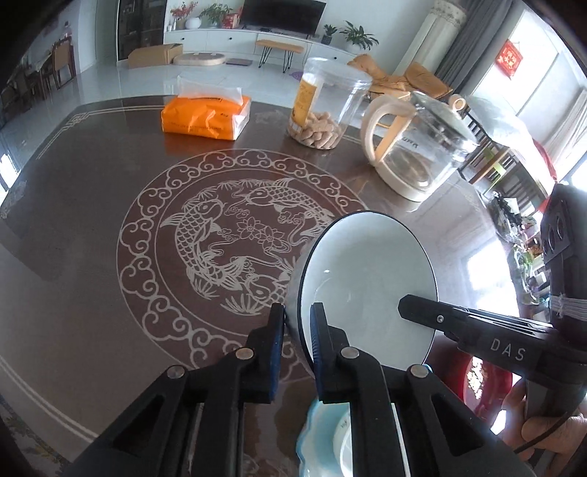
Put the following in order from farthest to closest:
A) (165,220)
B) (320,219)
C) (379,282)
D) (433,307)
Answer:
(320,219) → (165,220) → (379,282) → (433,307)

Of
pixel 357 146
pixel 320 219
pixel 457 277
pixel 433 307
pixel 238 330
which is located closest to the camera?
pixel 433 307

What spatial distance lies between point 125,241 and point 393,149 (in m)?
0.443

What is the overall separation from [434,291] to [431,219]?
0.309 metres

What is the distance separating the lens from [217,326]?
0.208 metres

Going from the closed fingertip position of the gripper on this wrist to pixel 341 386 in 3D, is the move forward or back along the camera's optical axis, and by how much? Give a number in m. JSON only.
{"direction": "back", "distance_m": 0.065}

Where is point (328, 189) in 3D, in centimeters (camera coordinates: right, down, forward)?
(4.8, -9.7, 33.7)

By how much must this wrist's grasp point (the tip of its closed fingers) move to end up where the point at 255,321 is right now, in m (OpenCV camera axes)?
(-0.042, 0.035, 0.091)

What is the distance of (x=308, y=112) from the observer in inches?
12.52

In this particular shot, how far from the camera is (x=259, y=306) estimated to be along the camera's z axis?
0.230 m

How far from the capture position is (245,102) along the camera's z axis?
1.036 ft

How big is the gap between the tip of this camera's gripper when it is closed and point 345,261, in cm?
4.9

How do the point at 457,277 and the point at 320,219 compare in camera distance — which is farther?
the point at 457,277

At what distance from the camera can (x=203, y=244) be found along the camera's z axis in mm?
244

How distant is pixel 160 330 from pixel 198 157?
25.3 centimetres

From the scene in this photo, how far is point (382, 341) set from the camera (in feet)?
0.481

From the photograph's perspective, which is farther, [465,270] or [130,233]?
[465,270]

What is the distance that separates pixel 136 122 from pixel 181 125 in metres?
0.137

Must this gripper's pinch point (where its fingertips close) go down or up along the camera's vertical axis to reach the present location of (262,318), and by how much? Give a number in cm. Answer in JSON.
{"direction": "down", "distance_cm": 3.3}

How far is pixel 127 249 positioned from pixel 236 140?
0.805 feet

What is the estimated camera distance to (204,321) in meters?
0.207

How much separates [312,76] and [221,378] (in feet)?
1.261

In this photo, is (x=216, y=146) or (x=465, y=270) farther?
(x=465, y=270)

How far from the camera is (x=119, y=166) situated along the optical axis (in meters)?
0.258

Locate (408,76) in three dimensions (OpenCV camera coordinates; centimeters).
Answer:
(107.5, -169.0, 147.1)

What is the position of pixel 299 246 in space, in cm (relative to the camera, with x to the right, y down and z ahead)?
(0.3, -0.7, 27.6)

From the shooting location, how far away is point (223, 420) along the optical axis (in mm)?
47
